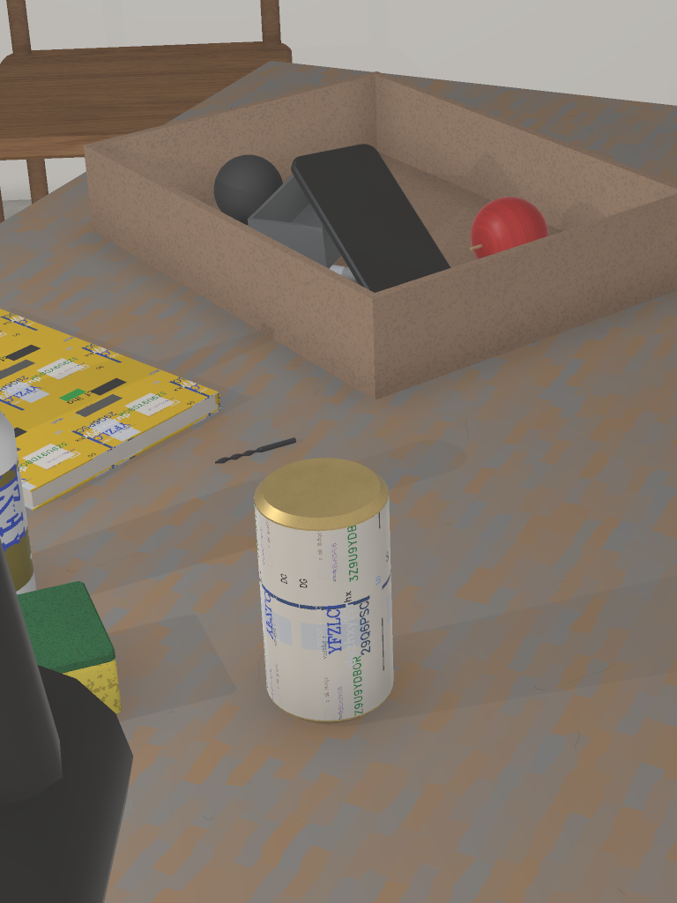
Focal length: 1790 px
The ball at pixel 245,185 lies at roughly 1.46 m from the camera.
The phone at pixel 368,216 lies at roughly 1.35 m from the camera.
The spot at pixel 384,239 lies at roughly 1.34 m from the camera.
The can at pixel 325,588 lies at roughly 0.87 m from the camera.
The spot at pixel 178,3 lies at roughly 3.29 m from the camera.
